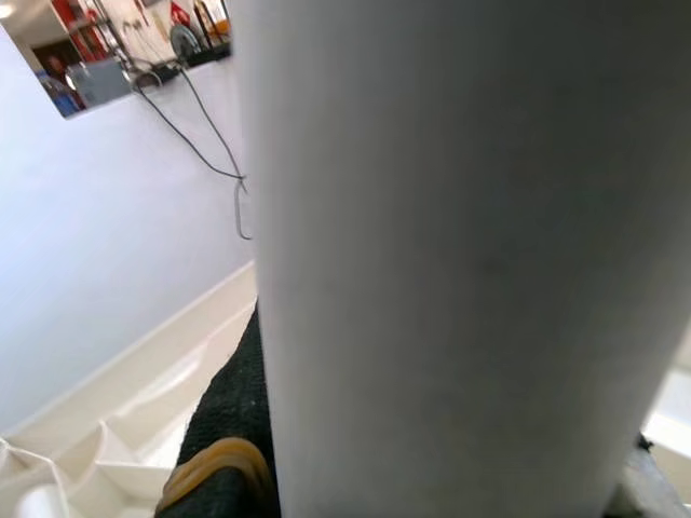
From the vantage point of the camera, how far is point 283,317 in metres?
0.06

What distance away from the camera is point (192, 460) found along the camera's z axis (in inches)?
2.53

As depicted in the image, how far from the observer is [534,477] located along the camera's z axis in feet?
0.20

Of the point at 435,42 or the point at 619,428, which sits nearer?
the point at 435,42

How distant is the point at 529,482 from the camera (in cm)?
6.1

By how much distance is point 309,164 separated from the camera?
0.163 ft

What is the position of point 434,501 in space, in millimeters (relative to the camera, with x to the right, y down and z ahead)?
(13, 34, 61)

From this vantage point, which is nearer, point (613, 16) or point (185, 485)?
point (613, 16)

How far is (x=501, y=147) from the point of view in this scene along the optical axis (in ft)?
0.14

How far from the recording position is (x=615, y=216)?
0.05 meters

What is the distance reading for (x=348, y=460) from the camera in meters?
0.06

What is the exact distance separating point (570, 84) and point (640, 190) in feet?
0.04

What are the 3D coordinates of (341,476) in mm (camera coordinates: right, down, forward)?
(0, 32, 63)

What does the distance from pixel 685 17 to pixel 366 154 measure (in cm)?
3.1

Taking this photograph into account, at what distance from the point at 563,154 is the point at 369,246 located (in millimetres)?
22

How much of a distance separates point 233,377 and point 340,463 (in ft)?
0.07

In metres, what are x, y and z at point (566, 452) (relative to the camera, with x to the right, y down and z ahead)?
(0.030, 0.027, 0.059)

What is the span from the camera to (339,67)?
1.76 inches
